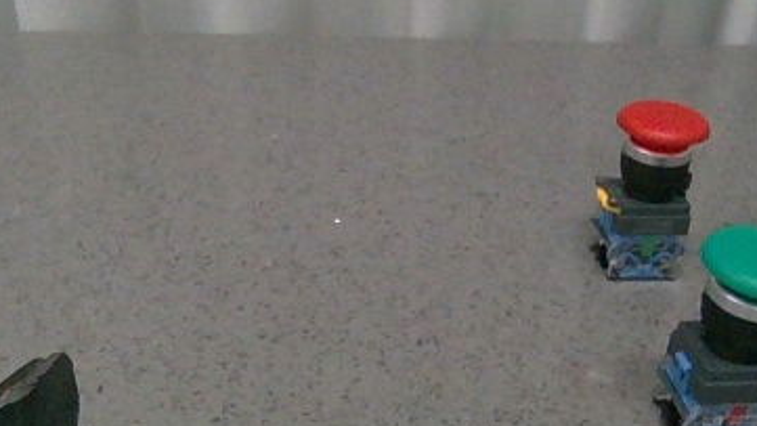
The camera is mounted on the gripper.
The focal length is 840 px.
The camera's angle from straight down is 59 degrees.
